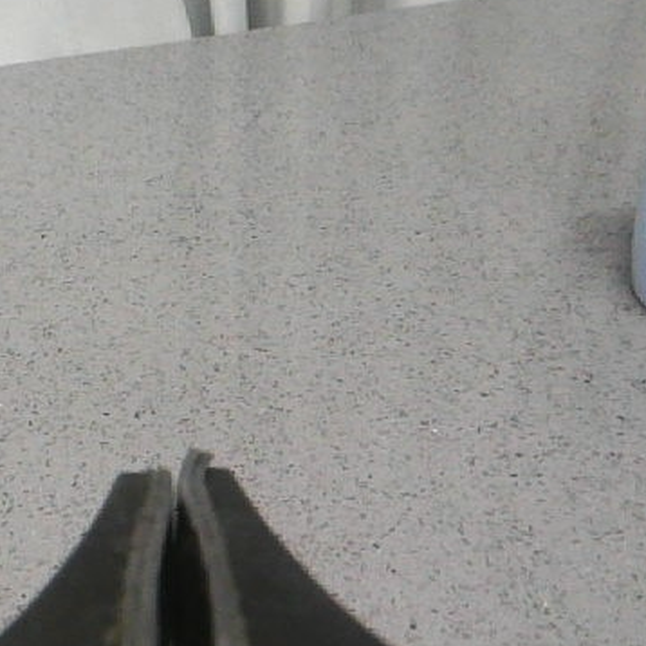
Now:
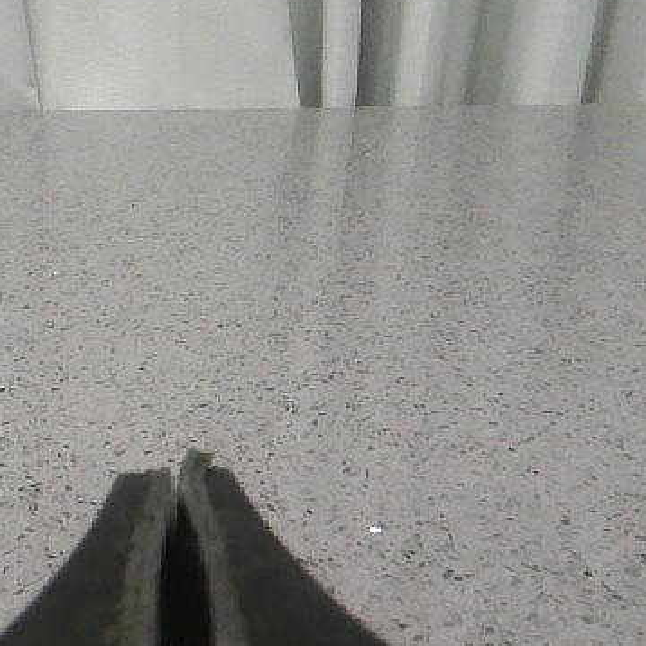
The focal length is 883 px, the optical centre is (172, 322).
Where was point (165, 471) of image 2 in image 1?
on the gripper
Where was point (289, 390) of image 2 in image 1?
hidden
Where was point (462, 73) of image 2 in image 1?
out of view
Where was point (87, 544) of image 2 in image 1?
on the gripper
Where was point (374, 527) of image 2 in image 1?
hidden
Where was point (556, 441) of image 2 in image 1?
[409, 528]
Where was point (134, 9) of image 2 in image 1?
out of view
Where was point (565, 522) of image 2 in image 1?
[410, 624]
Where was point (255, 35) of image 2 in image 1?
out of view
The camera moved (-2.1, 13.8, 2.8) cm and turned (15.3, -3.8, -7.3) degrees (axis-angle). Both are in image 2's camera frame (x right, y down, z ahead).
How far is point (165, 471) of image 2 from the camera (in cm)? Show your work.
In image 1: it moves with the camera, so can't triangulate
Depth: about 11.9 cm
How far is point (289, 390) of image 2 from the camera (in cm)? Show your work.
In image 1: hidden, so can't triangulate
Depth: about 29.4 cm
